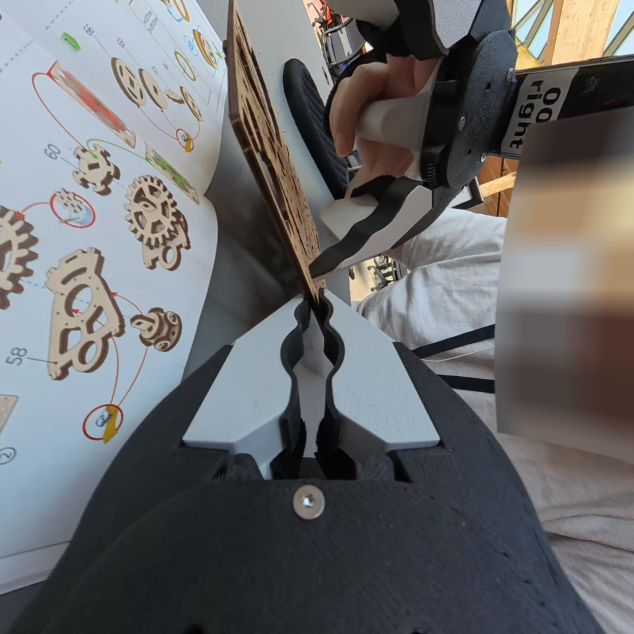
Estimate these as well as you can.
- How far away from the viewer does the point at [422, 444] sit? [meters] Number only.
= 0.064
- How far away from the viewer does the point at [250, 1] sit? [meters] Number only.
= 0.278
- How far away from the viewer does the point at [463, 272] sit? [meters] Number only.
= 0.355
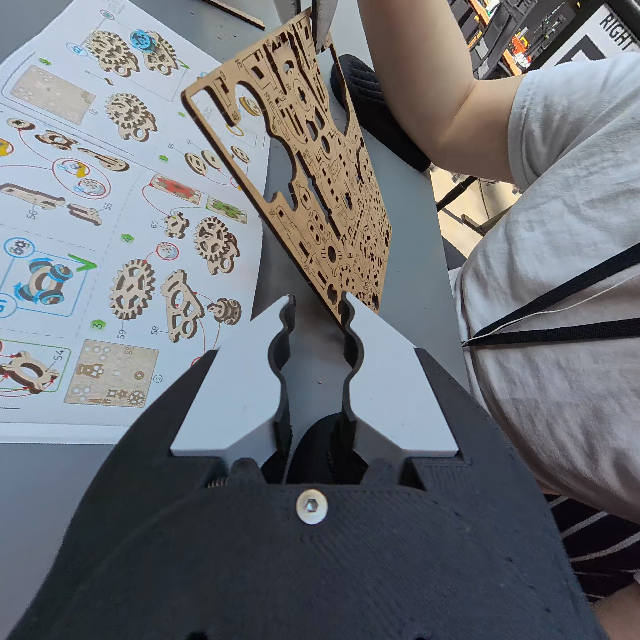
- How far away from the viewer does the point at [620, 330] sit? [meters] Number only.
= 0.225
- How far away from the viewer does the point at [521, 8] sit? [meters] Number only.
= 1.805
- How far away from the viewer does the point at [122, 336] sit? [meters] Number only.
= 0.120
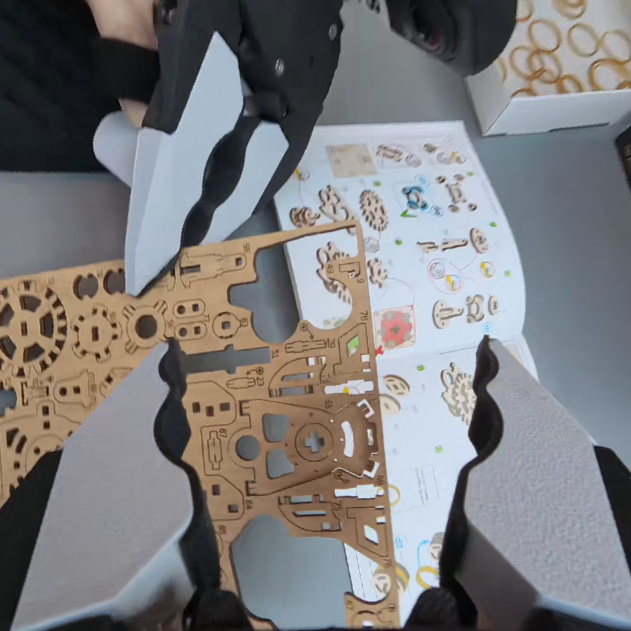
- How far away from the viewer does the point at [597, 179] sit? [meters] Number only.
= 0.313
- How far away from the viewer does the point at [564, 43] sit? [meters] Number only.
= 0.343
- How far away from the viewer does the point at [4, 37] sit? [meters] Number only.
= 0.244
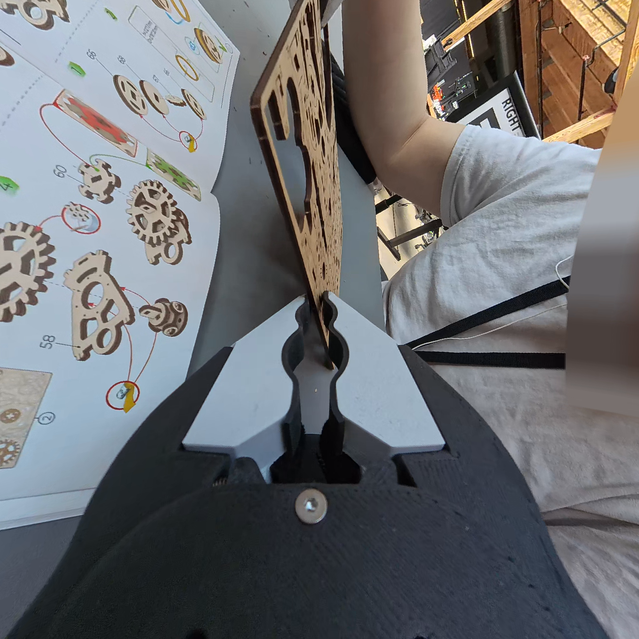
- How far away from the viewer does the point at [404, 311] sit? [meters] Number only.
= 0.369
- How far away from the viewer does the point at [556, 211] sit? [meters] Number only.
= 0.303
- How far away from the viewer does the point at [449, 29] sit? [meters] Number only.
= 4.568
